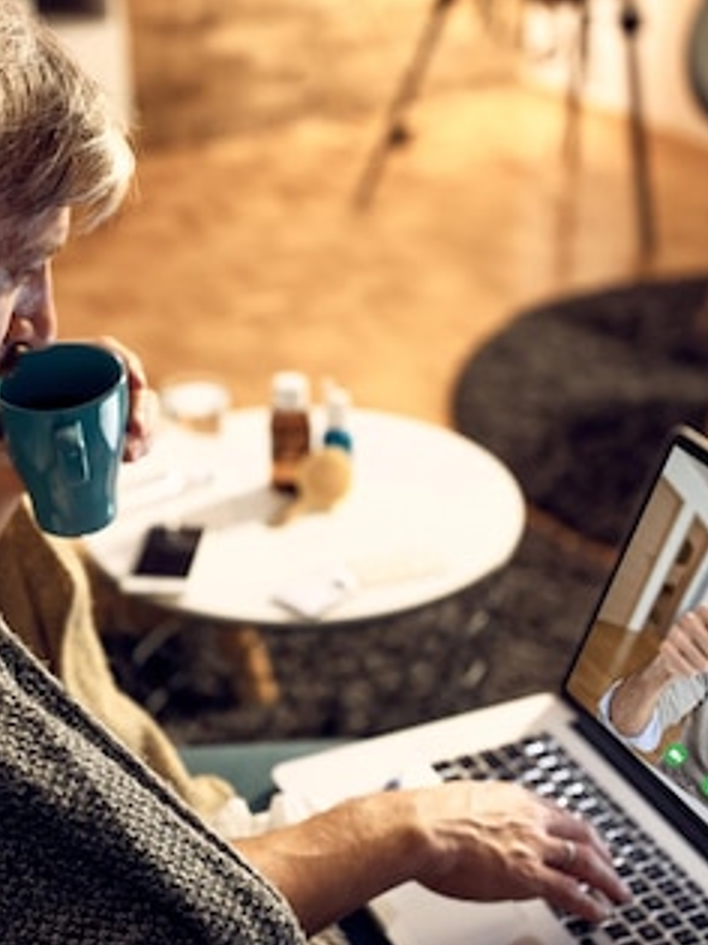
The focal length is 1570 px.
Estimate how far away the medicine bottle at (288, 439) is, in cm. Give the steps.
Edge pixels: (290, 371), (290, 494)
Physical size ≈ 14.9 cm
Size in the image = 494 − 371 = 123 px
Distance from the camera = focal length × physical size ÷ size in the image = 1570 × 14.9 ÷ 123 = 190.2 cm
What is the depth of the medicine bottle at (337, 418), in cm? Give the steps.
Edge pixels: (337, 385), (337, 449)
Physical size ≈ 7.8 cm
Size in the image = 449 − 385 = 64 px
Distance from the camera = focal length × physical size ÷ size in the image = 1570 × 7.8 ÷ 64 = 191.3 cm
